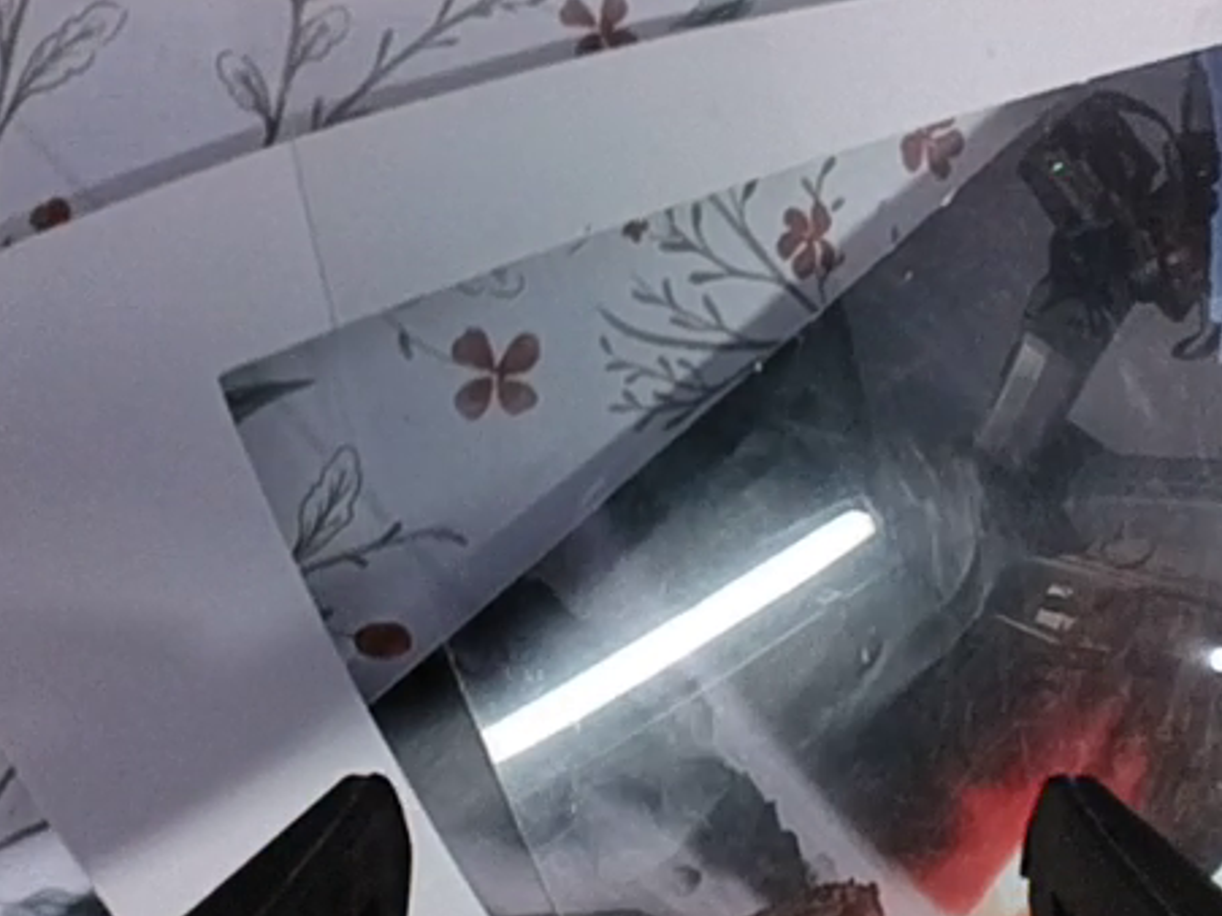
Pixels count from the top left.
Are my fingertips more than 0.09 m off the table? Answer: no
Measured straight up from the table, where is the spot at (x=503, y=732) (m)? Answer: 0.000 m
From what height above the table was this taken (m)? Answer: 0.127 m
